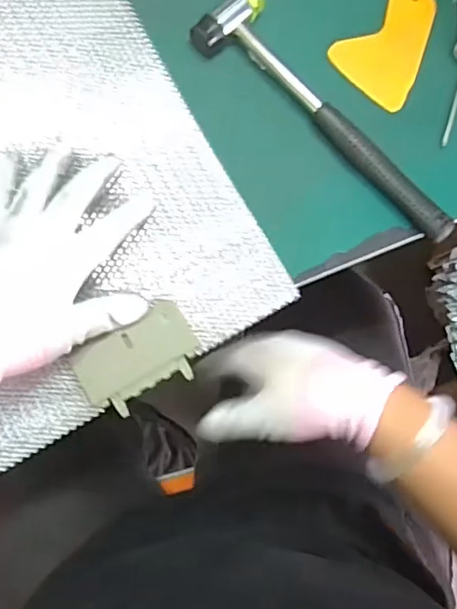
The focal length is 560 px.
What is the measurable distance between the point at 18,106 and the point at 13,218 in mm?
102

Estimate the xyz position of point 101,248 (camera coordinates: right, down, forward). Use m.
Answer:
(-0.087, -0.038, 0.379)

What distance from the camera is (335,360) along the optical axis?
0.417m

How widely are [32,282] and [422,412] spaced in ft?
0.905

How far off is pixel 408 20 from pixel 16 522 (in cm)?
54.8

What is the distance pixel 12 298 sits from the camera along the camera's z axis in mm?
354

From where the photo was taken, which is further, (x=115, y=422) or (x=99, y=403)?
(x=115, y=422)

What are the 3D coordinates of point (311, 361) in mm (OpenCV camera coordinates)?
(61, 42, 408)

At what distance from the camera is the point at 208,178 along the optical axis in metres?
0.416

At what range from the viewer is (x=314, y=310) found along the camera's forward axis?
64.1 centimetres

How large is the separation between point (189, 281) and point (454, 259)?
1.107ft

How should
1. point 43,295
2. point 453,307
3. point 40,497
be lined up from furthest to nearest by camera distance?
1. point 453,307
2. point 40,497
3. point 43,295

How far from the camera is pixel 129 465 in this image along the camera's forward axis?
0.540m

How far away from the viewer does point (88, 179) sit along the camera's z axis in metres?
0.389

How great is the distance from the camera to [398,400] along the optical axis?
38.9 centimetres

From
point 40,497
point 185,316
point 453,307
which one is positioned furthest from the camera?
point 453,307

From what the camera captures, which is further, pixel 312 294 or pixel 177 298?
pixel 312 294

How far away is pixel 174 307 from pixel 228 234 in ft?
0.219

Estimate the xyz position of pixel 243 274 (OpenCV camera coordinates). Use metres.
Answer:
(0.011, -0.022, 0.407)

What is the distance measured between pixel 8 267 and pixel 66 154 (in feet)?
0.300

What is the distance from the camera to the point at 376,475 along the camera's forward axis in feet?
1.275

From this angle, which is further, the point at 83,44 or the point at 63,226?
the point at 83,44

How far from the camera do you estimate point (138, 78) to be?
428mm
